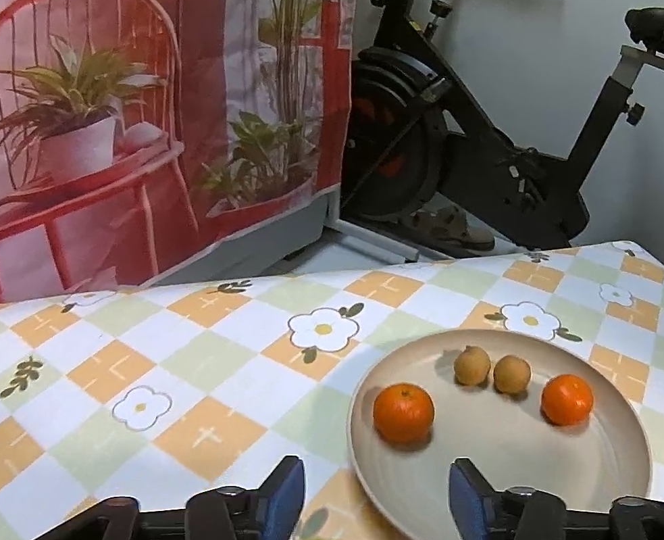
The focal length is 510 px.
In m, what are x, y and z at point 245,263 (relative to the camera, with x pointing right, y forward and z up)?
(-0.204, 1.188, 0.019)

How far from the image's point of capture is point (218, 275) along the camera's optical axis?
1.123 metres

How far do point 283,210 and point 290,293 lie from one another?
2.582ft

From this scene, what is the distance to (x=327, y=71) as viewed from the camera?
45.07 inches

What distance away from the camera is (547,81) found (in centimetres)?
124.4

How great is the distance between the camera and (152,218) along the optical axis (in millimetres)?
914

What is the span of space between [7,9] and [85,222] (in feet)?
1.286

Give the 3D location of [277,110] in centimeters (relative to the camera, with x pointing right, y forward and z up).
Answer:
(-12.2, 108.0, 35.4)

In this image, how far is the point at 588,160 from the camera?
1.029 meters

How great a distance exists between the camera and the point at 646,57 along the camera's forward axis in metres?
0.848

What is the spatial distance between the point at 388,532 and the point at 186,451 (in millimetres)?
135

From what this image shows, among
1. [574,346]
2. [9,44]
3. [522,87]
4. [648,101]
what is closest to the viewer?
[574,346]

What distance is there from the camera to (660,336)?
399 millimetres

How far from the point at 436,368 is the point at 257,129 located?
0.833 metres

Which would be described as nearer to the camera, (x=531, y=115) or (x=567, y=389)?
(x=567, y=389)

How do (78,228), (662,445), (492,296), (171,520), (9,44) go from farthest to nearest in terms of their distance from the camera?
1. (78,228)
2. (9,44)
3. (492,296)
4. (662,445)
5. (171,520)

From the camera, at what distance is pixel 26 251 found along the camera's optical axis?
0.717 metres

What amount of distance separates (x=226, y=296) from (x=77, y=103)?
501 mm

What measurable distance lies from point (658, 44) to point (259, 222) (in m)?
0.964

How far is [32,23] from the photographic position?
0.582 meters

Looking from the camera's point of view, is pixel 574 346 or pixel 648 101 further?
pixel 648 101

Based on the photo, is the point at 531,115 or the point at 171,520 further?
the point at 531,115

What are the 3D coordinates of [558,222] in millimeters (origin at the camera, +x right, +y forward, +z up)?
(540, 1138, 130)
